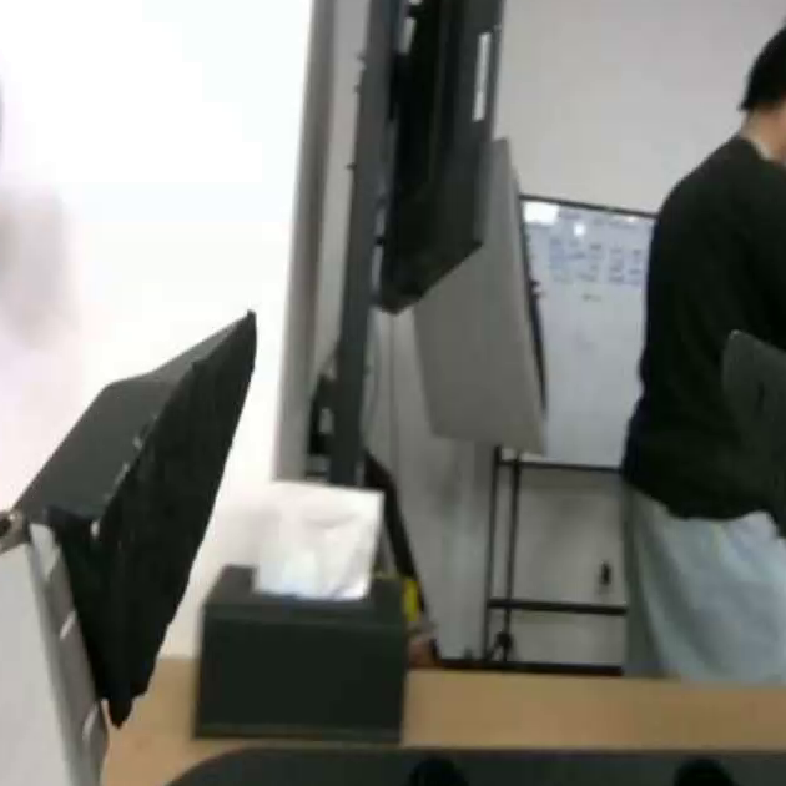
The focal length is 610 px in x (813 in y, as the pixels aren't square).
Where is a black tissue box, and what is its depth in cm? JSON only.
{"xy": [293, 668], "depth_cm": 55.1}
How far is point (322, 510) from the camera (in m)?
0.64
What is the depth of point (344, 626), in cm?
56.0
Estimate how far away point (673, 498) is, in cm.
124.8
